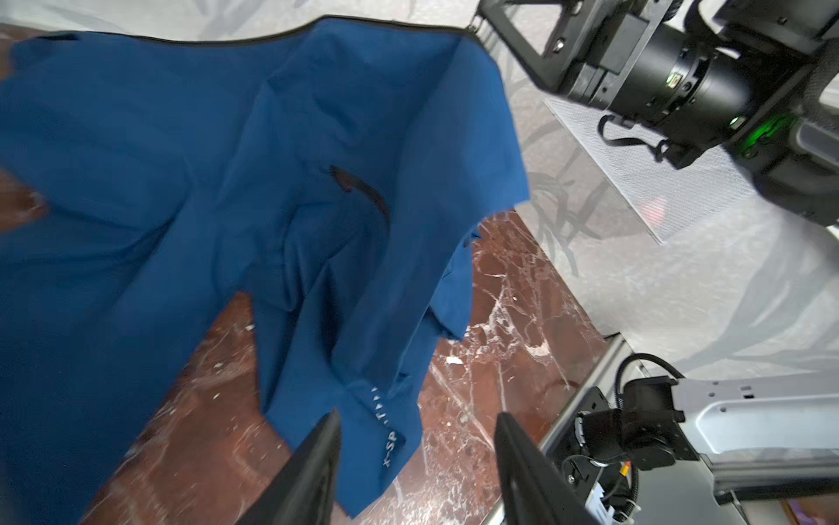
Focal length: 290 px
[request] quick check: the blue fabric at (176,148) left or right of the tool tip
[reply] Left.
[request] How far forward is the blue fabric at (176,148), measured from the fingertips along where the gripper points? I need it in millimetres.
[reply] 251 mm.
